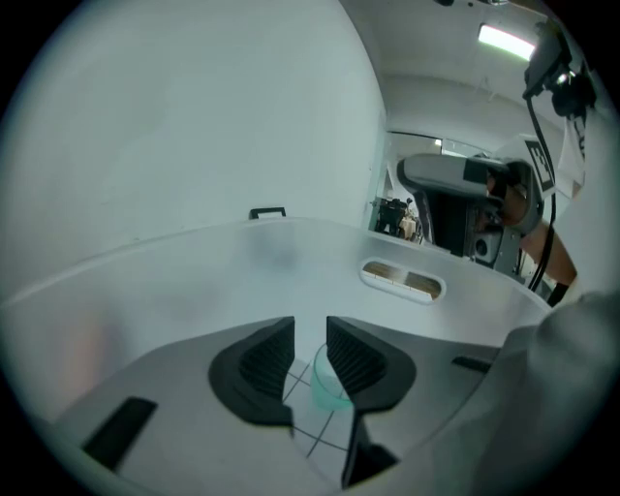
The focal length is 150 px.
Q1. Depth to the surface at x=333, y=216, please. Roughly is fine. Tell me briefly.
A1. About 94 cm from the camera.

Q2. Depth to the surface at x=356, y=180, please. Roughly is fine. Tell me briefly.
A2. About 110 cm from the camera.

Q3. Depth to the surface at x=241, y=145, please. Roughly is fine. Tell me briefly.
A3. About 34 cm from the camera.

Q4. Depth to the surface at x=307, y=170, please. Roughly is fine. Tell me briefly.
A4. About 60 cm from the camera.

